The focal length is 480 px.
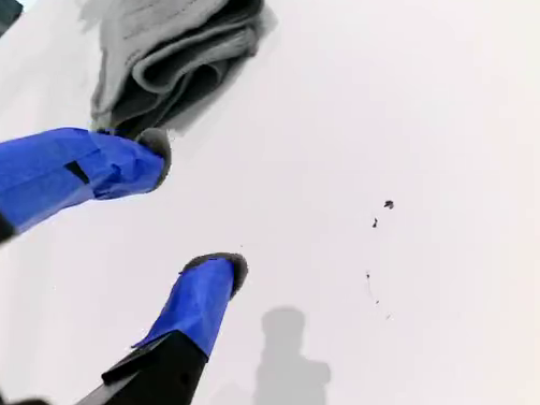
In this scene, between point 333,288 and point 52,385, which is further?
point 52,385

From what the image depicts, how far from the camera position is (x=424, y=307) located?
14.5 centimetres

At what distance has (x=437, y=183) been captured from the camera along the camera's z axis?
0.511 feet

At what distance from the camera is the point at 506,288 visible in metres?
0.134

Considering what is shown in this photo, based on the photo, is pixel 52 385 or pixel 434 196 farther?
pixel 52 385

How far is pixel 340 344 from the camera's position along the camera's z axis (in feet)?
0.510

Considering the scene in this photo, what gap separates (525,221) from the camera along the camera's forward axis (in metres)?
0.137

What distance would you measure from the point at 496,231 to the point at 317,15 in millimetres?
121

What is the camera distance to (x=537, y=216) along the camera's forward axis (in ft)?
0.447

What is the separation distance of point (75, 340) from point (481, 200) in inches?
7.21

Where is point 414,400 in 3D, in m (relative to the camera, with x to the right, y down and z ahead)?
(0.041, 0.056, 0.138)

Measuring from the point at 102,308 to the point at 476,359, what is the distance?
16.1 cm

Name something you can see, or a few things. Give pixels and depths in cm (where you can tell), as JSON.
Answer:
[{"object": "white table", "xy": [475, 112], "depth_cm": 15.7}, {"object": "towel", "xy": [175, 38]}]

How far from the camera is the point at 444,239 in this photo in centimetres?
14.8

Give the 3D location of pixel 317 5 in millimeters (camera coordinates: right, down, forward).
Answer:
(20, -85, 212)

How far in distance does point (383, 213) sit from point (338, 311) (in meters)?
0.036

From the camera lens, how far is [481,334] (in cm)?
13.4
